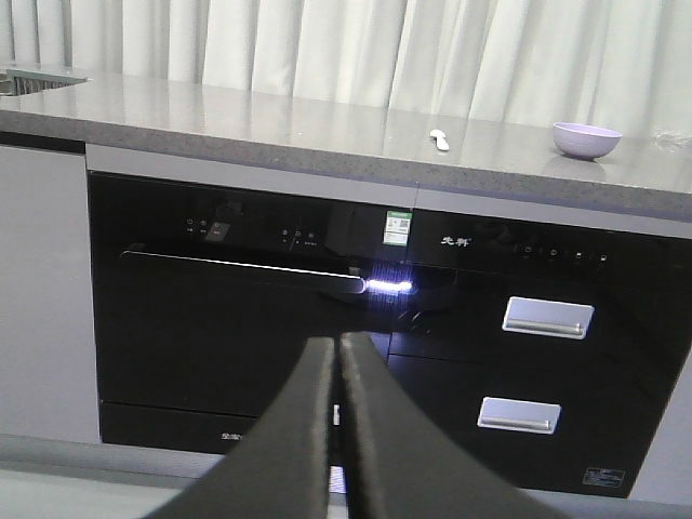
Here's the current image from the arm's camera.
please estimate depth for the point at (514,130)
1400 mm

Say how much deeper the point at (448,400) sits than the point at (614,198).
192 mm

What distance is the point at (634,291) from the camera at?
1027 mm

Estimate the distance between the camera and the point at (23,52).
1508 mm

